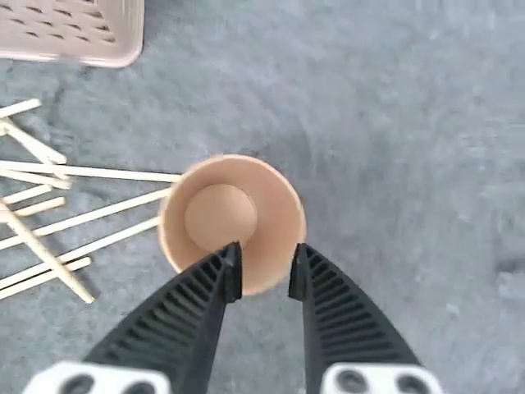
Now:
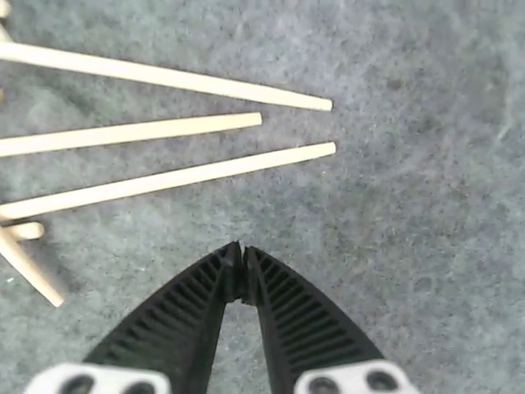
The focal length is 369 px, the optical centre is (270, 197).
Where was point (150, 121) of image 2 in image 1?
[136, 197]
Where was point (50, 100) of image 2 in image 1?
[87, 197]
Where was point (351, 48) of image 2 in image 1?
[228, 144]
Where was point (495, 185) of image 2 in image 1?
[317, 194]
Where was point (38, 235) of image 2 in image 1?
[89, 263]
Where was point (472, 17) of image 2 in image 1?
[284, 118]
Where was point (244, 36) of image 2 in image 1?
[176, 149]
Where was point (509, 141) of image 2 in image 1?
[318, 171]
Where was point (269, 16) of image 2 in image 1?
[186, 137]
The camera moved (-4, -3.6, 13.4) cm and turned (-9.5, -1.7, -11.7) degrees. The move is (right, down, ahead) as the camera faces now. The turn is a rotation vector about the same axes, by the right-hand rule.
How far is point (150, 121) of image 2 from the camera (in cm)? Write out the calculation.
Match in image 1: (136, 197)
Lens distortion: small
Corrected for the turn = (136, 197) rotated by (9.5, 1.7, 11.7) degrees = (155, 109)
Disparity in y = 109 - 121 = -12 px
Pixels from centre = 109 - 197 = -88 px
Depth = (focal length * move down - pixels from centre * move ahead) / disparity = (369 * (-3.6) - (-88) * 13.4) / (-12) = (-1328.4 - (-1179.2)) / (-12) = -149.2 / (-12) = 12.4 cm
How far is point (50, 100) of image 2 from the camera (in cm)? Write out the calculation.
Match in image 1: (87, 197)
Lens distortion: small
Corrected for the turn = (87, 197) rotated by (9.5, 1.7, 11.7) degrees = (107, 99)
Disparity in x = 107 - 50 = 57 px
Pixels from centre = 107 - 270 = -163 px
Depth = (focal length * move right - pixels from centre * move ahead) / disparity = (369 * (-4) - (-163) * 13.4) / 57 = (-1476 - (-2184.2)) / 57 = 708.2 / 57 = 12.4 cm
